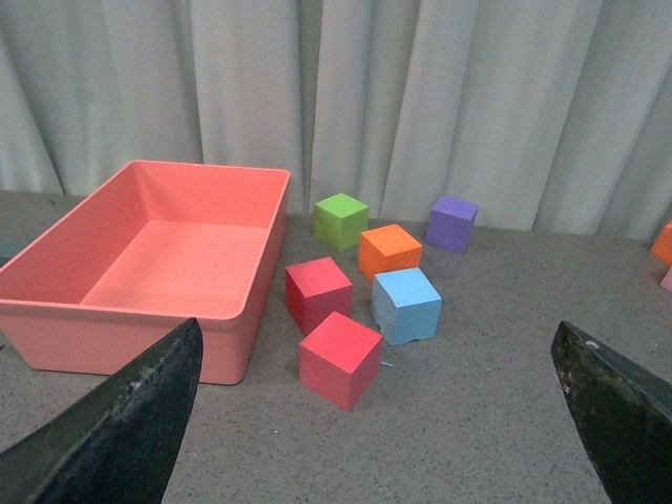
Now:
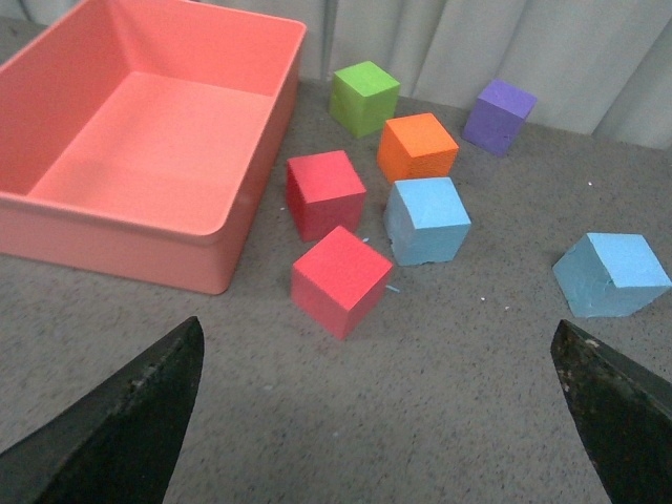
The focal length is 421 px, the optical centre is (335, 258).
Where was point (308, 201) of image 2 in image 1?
[305, 296]
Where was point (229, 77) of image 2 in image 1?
[229, 217]
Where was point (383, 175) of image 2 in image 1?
[365, 277]
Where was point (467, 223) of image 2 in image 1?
[439, 299]
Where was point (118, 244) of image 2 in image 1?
[153, 341]
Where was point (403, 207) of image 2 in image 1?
[384, 293]
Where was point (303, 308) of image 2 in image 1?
[311, 387]
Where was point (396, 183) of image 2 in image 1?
[376, 276]
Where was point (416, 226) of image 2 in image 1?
[397, 305]
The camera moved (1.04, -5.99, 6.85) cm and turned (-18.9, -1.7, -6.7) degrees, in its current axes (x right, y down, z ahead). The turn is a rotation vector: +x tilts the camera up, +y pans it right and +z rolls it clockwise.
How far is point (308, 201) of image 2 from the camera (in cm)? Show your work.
In image 1: (305, 296)
Lens distortion: small
With the camera's turn undone = (305, 296) rotated by (18.9, 1.7, 6.7) degrees = (321, 152)
Shift in y = 152 - 201 = -49 px
Pixels from centre = 152 - 258 = -106 px
Depth = (focal length × move down - pixels from centre × move ahead) / shift = (421 × (-5.99) - (-106) × 6.85) / (-49) = (-2521.79 - (-726.1)) / (-49) = -1795.69 / (-49) = 36.6 cm
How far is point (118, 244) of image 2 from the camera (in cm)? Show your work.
In image 1: (153, 341)
Lens distortion: small
With the camera's turn undone = (153, 341) rotated by (18.9, 1.7, 6.7) degrees = (168, 180)
Shift in y = 180 - 244 = -64 px
Pixels from centre = 180 - 258 = -78 px
Depth = (focal length × move down - pixels from centre × move ahead) / shift = (421 × (-5.99) - (-78) × 6.85) / (-64) = (-2521.79 - (-534.3)) / (-64) = -1987.49 / (-64) = 31.1 cm
